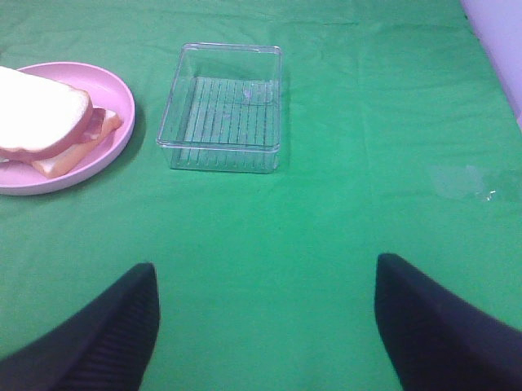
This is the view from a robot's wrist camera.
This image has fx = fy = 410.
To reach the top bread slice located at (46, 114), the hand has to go left.
